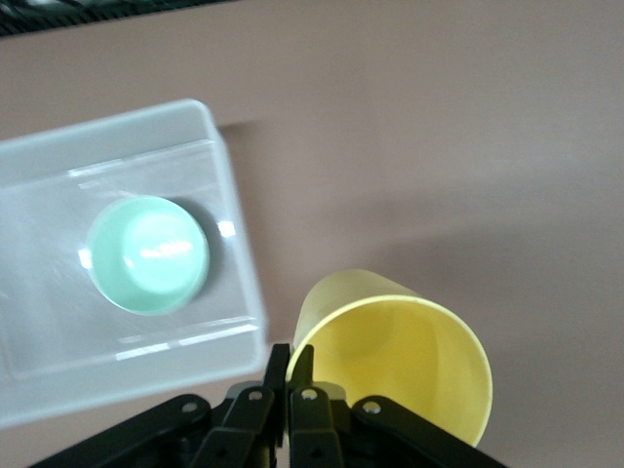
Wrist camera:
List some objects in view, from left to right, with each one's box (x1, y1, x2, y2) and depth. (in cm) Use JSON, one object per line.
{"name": "clear plastic container", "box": [0, 100, 265, 427], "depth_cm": 43.1}
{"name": "mint green cup", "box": [87, 196, 210, 315], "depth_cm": 42.7}

